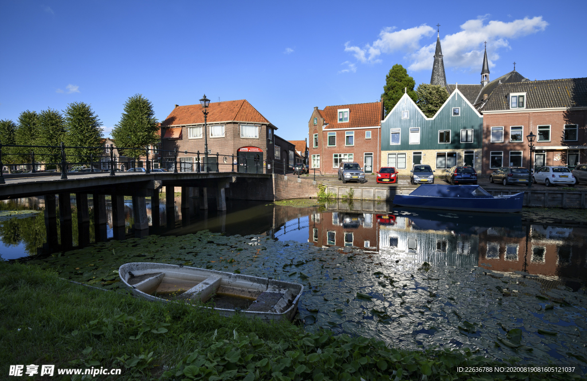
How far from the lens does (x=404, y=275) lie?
881 cm

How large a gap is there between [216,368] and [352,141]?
38869 millimetres

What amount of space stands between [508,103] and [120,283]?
40.8 metres

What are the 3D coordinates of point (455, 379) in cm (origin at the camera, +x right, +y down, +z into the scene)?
(186, 218, 360)

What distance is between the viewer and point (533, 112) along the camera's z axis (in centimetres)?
3369

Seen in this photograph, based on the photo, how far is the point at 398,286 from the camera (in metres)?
7.89

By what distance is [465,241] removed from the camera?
1352cm

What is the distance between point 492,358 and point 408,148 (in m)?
35.8

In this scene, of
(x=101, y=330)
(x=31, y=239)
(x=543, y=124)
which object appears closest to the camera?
(x=101, y=330)

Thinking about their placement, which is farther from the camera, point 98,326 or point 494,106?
point 494,106

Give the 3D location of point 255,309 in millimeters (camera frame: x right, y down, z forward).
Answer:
(-676, 2104, 5551)

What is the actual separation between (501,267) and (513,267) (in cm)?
33

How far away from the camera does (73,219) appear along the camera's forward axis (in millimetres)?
20641

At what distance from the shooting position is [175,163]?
19.1 metres

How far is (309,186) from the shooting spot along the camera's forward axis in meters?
29.3

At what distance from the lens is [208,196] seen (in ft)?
120

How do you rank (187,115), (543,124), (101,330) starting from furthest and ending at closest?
(187,115), (543,124), (101,330)

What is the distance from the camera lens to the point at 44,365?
3334 millimetres

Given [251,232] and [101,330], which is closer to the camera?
[101,330]

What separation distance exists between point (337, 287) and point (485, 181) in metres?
28.4

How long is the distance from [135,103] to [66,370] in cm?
4067

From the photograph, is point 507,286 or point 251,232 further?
point 251,232

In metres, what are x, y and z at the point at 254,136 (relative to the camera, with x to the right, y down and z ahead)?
(-4.72, -6.64, 38.19)
